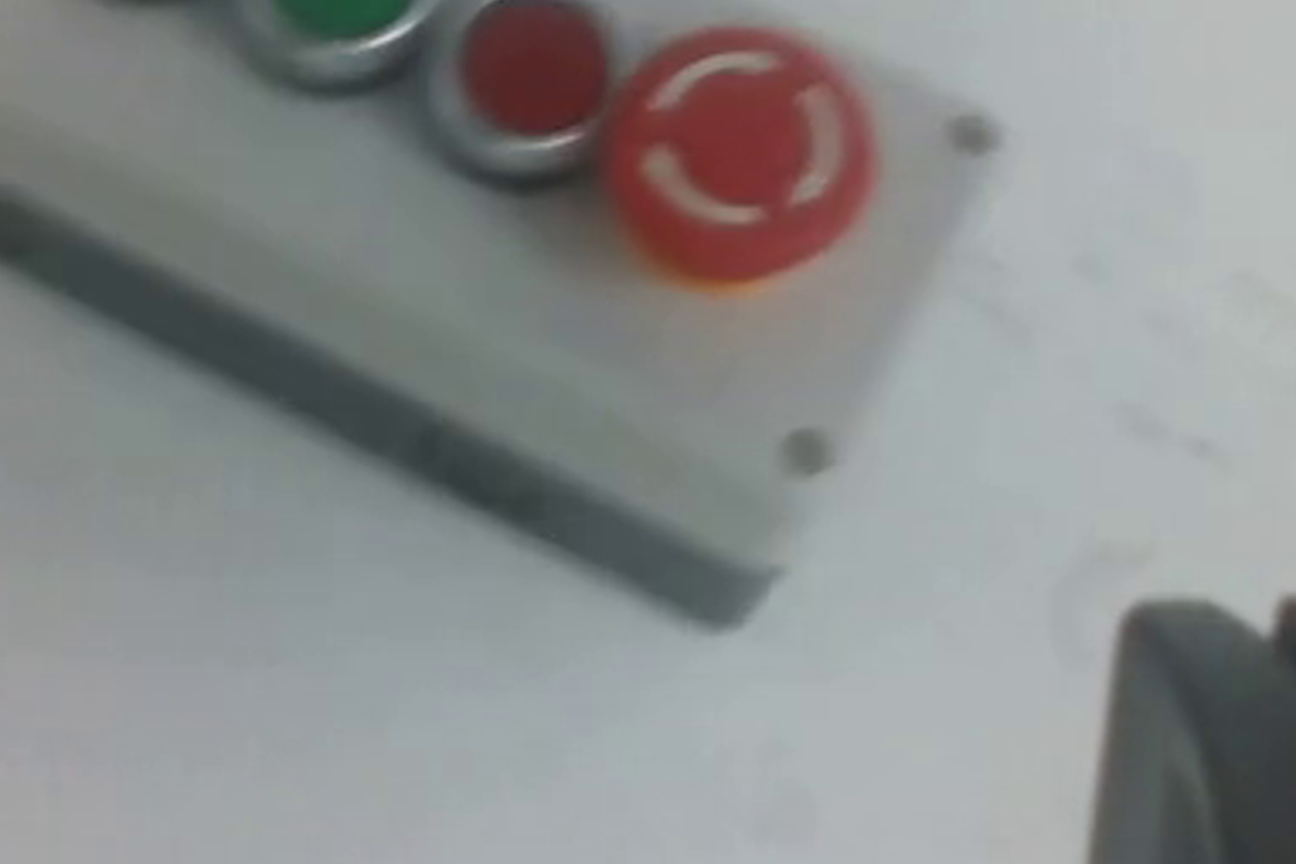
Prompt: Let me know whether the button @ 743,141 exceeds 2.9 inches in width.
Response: No

